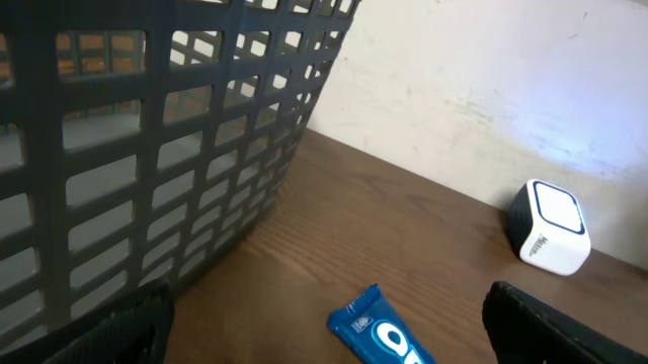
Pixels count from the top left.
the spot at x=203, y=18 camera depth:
5 inches
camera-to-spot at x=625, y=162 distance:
20 inches
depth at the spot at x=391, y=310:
11 inches
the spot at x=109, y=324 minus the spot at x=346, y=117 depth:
-21 inches
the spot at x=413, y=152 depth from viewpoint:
24 inches
